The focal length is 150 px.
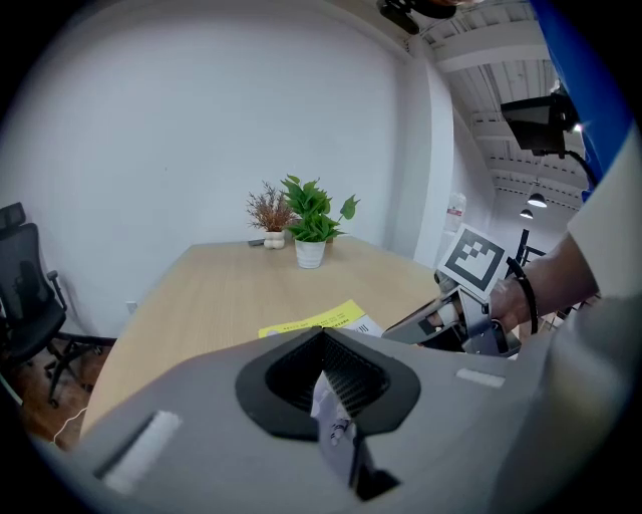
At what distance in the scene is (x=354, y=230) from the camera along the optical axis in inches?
44.03

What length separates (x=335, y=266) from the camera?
55.1 cm

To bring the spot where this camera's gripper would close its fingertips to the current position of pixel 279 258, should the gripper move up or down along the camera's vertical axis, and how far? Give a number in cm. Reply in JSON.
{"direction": "up", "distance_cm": 3.9}

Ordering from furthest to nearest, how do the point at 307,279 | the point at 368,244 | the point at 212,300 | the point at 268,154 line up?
the point at 368,244 > the point at 268,154 > the point at 307,279 > the point at 212,300

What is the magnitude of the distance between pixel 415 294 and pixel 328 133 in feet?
3.220

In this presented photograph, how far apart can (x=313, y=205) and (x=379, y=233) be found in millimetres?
985

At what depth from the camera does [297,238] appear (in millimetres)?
474

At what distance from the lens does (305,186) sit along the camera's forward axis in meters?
0.425

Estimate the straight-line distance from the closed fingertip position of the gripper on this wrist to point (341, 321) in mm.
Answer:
170

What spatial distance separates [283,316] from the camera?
0.945 feet

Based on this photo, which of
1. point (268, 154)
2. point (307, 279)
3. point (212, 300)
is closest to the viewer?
point (212, 300)

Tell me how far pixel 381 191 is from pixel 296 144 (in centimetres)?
74.7

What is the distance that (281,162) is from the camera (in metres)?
0.737

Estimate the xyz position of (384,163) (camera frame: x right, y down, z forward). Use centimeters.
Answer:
(51.9, -73.4, 104.1)

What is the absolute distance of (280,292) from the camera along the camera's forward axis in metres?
0.369

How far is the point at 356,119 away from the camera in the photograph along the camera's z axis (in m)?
0.820

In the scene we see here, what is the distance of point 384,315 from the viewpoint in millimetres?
308

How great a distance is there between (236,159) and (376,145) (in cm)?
97.6

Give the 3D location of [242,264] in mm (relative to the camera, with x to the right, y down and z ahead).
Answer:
(-277, 34, 506)

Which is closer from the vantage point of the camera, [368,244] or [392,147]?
[368,244]

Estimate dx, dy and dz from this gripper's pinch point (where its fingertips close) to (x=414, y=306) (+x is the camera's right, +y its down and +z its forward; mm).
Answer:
(236, 79, 228)

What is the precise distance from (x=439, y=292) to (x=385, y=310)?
0.811 ft

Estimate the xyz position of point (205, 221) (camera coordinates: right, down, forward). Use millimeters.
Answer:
(-592, -174, 663)

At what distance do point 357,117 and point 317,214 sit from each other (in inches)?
37.03

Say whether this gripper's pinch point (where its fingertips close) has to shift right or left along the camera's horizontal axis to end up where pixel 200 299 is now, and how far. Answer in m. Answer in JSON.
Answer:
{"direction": "left", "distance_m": 0.292}

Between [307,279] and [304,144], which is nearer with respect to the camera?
[307,279]

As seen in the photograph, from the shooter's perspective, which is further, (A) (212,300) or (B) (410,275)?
(B) (410,275)
